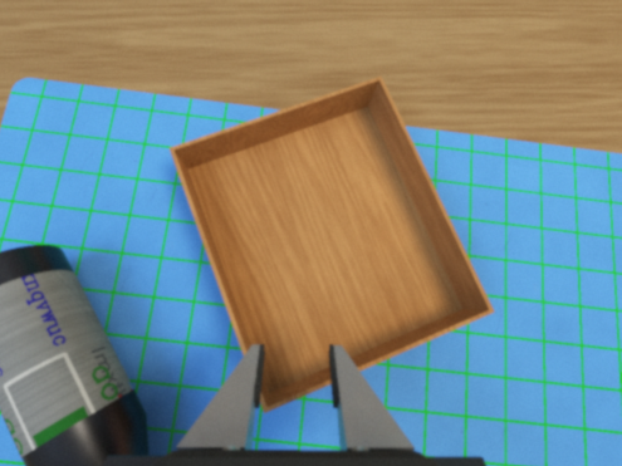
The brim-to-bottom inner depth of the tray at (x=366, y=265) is 1.1 in.
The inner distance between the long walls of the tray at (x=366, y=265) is 4.9 in.
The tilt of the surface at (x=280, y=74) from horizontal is 0°.
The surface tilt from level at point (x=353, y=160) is 0°.
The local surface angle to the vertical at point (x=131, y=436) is 21°.
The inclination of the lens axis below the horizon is 78°.
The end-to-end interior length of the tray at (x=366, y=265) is 5.5 in.
